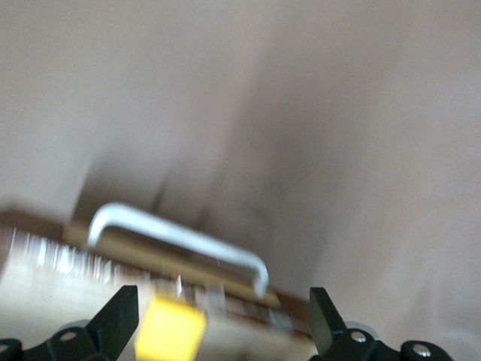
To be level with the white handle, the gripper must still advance 144 mm.
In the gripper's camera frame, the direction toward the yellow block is down.
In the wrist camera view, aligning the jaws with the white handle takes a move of 122 mm to the left and 17 mm up.
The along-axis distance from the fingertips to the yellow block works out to 77 mm.
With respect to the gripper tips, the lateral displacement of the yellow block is 49 mm to the left.
